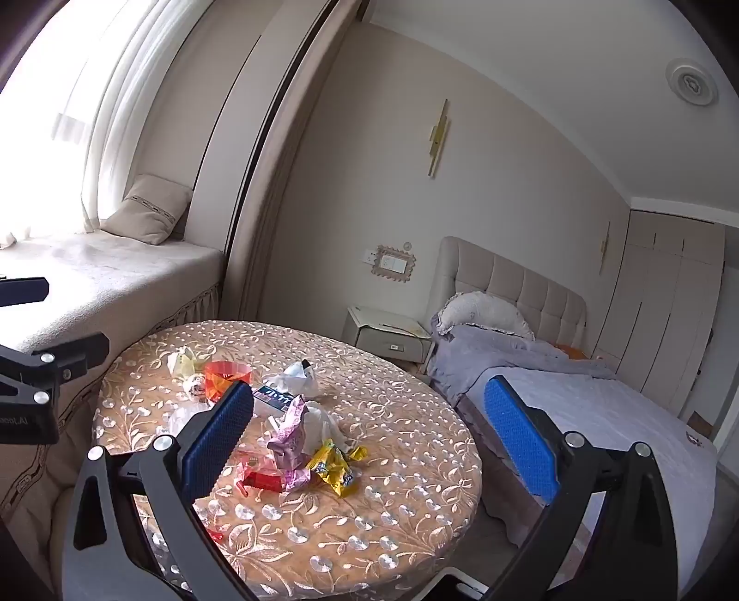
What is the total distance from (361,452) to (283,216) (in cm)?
150.1

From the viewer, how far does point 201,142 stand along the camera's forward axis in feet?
3.478

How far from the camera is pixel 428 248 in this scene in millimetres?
1859

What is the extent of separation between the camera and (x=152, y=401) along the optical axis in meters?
0.347

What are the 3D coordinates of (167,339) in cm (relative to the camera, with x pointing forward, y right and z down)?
(53.7, -47.1, 8.3)

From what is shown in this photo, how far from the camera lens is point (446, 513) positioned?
32.0 centimetres

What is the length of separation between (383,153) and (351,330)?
3.670 ft

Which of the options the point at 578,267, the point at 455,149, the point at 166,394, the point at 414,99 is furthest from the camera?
the point at 578,267

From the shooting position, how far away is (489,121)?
169.7 centimetres

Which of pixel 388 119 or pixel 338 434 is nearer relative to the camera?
pixel 338 434

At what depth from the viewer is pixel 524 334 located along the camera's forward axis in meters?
1.822

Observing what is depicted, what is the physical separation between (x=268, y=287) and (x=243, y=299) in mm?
470

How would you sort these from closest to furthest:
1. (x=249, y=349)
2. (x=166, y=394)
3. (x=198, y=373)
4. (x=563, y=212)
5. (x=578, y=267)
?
1. (x=166, y=394)
2. (x=198, y=373)
3. (x=249, y=349)
4. (x=563, y=212)
5. (x=578, y=267)

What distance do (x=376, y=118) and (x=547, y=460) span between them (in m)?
1.926

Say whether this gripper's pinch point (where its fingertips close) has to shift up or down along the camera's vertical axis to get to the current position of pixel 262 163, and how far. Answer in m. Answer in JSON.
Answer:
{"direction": "up", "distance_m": 0.646}

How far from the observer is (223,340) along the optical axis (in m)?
0.647

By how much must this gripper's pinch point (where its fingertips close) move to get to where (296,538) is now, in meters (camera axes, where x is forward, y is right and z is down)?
(0.107, -0.085, 0.233)

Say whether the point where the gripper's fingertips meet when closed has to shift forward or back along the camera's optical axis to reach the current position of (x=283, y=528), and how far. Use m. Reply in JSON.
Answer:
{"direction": "forward", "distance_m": 0.116}

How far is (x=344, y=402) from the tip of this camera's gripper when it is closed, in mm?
475

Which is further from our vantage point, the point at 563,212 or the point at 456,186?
the point at 563,212

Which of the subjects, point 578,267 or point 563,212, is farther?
point 578,267

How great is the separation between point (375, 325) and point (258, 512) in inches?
52.06

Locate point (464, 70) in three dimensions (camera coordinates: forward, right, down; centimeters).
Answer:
(154.1, 73.3, -180.0)

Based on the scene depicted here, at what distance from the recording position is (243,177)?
44.56 inches

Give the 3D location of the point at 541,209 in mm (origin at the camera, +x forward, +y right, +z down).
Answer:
(1982, 1453, -799)

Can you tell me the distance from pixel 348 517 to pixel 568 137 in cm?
316.7

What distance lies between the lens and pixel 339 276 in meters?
1.782
